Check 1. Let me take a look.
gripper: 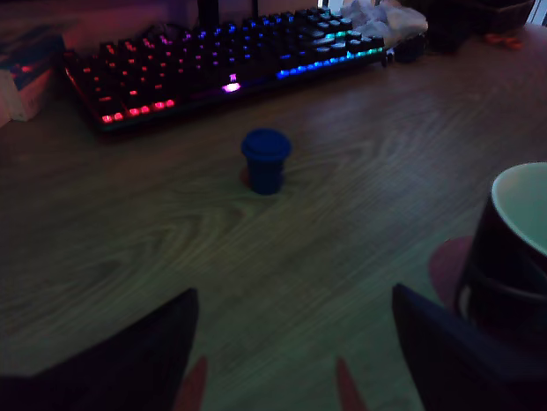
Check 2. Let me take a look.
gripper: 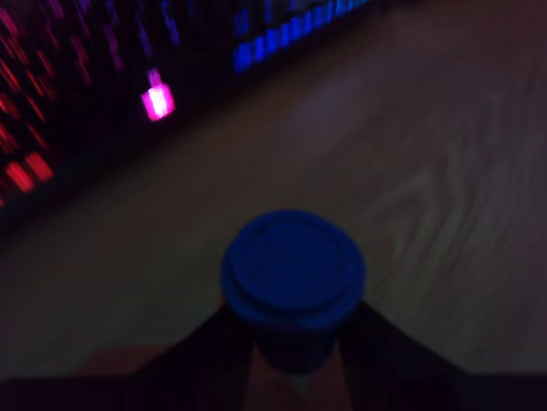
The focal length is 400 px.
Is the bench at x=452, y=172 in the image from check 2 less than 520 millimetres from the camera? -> yes
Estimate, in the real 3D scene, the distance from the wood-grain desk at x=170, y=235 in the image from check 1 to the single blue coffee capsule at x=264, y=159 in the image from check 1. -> 83 millimetres
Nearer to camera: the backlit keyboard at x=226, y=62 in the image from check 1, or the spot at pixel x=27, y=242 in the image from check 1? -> the spot at pixel x=27, y=242 in the image from check 1
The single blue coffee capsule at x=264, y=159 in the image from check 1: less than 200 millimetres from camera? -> no
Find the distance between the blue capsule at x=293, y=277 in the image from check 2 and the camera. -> 93 millimetres
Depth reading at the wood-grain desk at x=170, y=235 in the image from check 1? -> 272 millimetres
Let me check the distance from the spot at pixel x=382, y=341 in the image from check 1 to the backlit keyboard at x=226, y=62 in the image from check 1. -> 315 millimetres
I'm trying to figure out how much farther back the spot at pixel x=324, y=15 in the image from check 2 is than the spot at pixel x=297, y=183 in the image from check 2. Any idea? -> 68 millimetres
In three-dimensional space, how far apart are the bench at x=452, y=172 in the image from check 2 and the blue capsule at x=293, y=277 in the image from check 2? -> 156 millimetres
